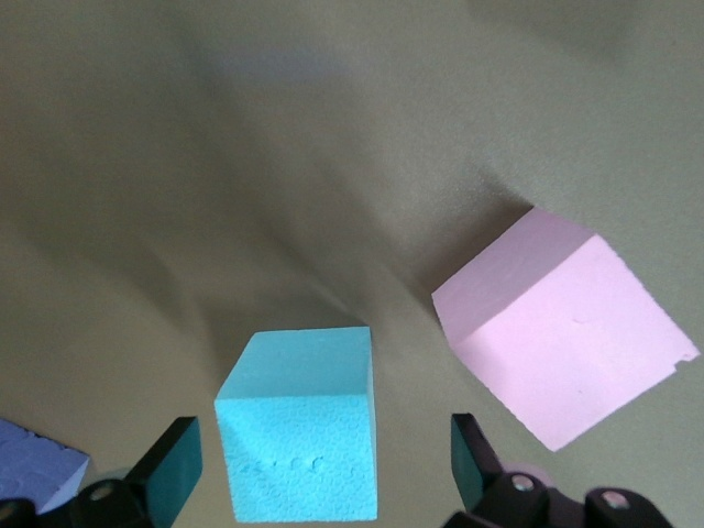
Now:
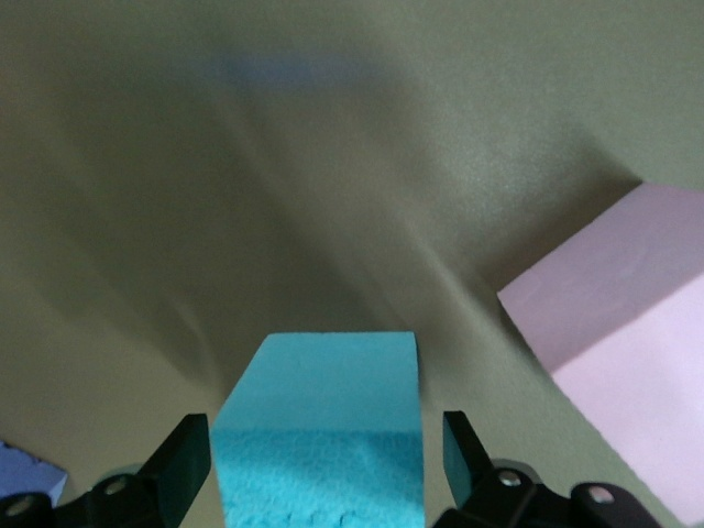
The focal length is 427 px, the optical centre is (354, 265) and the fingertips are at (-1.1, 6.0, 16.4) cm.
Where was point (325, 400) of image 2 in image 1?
[299, 378]
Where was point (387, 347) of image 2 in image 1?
[348, 338]
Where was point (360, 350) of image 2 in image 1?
[326, 341]
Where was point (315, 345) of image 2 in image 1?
[292, 340]
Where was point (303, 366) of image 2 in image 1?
[282, 355]
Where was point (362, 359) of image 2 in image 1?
[328, 348]
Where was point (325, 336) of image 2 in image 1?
[299, 332]
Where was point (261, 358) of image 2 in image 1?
[250, 350]
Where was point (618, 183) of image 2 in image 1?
[516, 208]
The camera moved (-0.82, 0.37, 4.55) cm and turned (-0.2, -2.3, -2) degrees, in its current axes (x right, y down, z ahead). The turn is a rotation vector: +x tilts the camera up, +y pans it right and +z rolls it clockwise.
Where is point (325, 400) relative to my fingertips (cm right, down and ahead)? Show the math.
Match in image 1: (299, 378)
Lens distortion: small
Without the rotation = (299, 378) rotated by (0.2, 2.3, 2) degrees = (313, 374)
Disparity in y = 374 - 400 = -26 px
Pixels from centre = 374 - 265 = 109 px
Depth = (focal length * move down - pixels from centre * move ahead) / disparity = (427 * 0.37 - 109 * 4.55) / (-26) = (157.99 - 495.95) / (-26) = -337.96 / (-26) = 13.0 cm
Right of the camera = (x - centre x) * depth / focal length = (325 - 354) * 13.0 / 427 = -0.9 cm
Down from the camera = (y - centre y) * depth / focal length = (400 - 265) * 13.0 / 427 = 4.1 cm
From the fingertips = (right, down, depth) - fingertips = (-0.9, 4.1, 13.0) - (-1.1, 6.0, 16.4) = (0.2, -1.9, -3.4) cm
If I closed now, would that point be between the fingertips? no
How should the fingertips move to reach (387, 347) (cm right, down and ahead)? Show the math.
Match in image 1: (348, 338)
Lens distortion: small
Without the rotation = (348, 338) rotated by (0.2, 2.3, 2) degrees = (363, 337)
Disparity in x = 363 - 387 = -24 px
Pixels from centre = 363 - 354 = 9 px
Depth = (focal length * move right - pixels from centre * move ahead) / disparity = (427 * (-0.82) - 9 * 4.55) / (-24) = (-350.14 - 40.95) / (-24) = -391.09 / (-24) = 16.3 cm
Right of the camera = (x - centre x) * depth / focal length = (387 - 354) * 16.3 / 427 = 1.3 cm
Down from the camera = (y - centre y) * depth / focal length = (347 - 265) * 16.3 / 427 = 3.1 cm
From the fingertips = (right, down, depth) - fingertips = (1.3, 3.1, 16.3) - (-1.1, 6.0, 16.4) = (2.4, -2.9, -0.1) cm
If I closed now, would that point be between the fingertips? no
